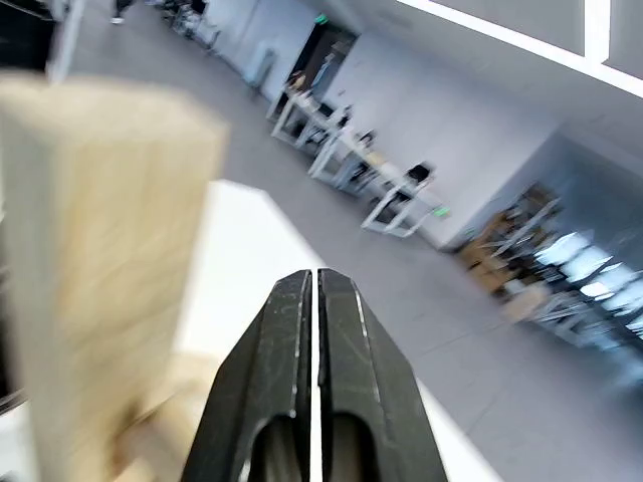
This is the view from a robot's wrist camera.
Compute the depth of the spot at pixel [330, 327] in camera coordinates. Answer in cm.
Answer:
6.5
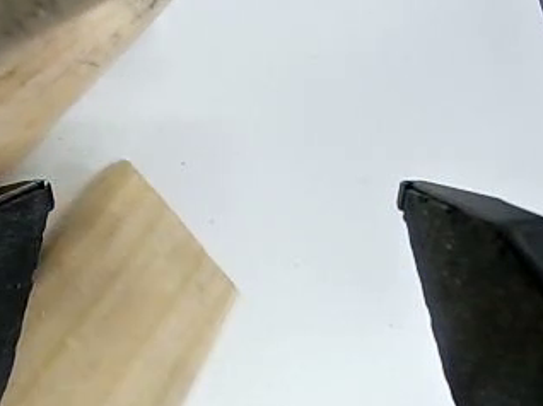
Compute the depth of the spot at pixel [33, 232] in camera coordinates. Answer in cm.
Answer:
8.3
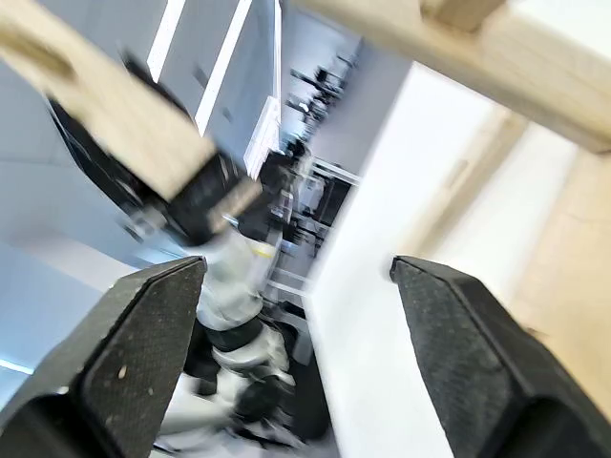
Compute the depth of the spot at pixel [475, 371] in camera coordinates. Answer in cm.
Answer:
6.1
